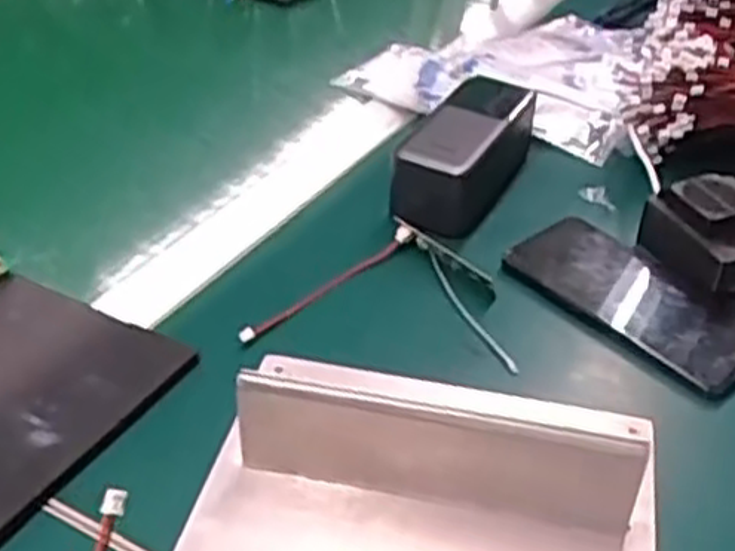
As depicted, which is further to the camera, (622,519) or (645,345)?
(645,345)

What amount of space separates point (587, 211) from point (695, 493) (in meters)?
0.225

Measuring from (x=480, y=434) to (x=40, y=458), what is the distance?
0.203m

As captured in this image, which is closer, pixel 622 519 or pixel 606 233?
pixel 622 519

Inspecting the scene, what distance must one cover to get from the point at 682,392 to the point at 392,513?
6.85 inches

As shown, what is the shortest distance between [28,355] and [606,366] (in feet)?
0.990

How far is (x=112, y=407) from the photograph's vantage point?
1.546 ft

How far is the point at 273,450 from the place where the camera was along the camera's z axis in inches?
17.00

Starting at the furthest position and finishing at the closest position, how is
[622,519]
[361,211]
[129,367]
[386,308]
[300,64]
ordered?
[300,64] > [361,211] > [386,308] > [129,367] > [622,519]

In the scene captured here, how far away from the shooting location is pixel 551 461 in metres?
0.400

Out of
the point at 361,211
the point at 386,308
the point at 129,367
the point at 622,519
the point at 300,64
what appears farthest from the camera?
the point at 300,64

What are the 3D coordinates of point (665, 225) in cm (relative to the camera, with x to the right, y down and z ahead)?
(18.1, -3.1, 57.3)

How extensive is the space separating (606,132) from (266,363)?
335 millimetres

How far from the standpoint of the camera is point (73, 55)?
108.7 cm

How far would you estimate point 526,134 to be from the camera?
68.0cm

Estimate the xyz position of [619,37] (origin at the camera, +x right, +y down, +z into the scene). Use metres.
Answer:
(0.209, -0.197, 0.787)

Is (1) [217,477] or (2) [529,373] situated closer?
(1) [217,477]

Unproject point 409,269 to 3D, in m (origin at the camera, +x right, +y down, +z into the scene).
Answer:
(0.025, -0.003, 0.564)

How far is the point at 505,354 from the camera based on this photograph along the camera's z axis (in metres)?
0.517

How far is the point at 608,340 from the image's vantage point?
0.521m

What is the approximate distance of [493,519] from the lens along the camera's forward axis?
1.390 ft

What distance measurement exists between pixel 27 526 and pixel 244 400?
4.32 inches

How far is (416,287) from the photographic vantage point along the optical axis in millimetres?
554
